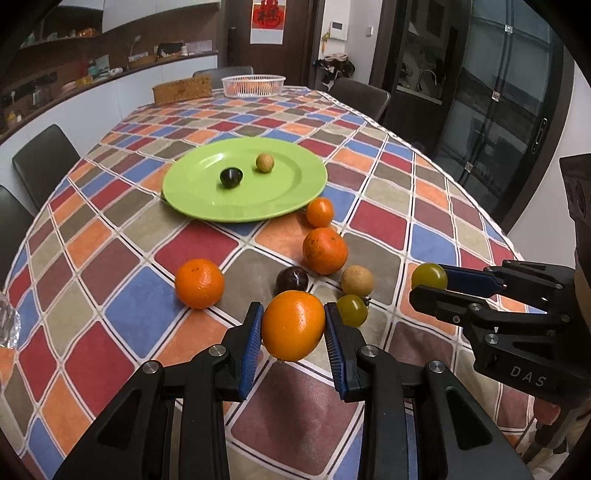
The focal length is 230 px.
distance between the dark purple fruit at (293, 280) and the green plate at (281, 185) (inches) ... 6.1
the dark round fruit at (231, 177) depth (inches) ... 10.3
camera distance difference the green tomato at (353, 310) vs the orange fruit at (294, 325) (inches) ... 2.3
distant one of the white basket at (254, 85), point (245, 308) ... white basket at (254, 85)
3D dist the orange fruit at (294, 325) to the green tomato at (353, 310) (inches) ... 2.9
